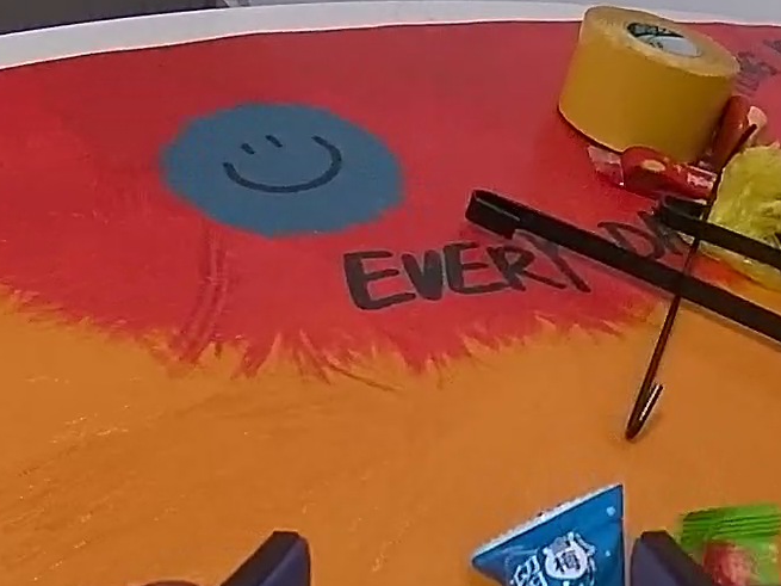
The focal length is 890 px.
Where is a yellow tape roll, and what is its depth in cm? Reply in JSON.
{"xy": [651, 82], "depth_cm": 39.2}
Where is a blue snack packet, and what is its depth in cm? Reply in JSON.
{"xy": [558, 567], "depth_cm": 20.0}
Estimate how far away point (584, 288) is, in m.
0.333
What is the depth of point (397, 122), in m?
0.386
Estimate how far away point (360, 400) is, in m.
0.264
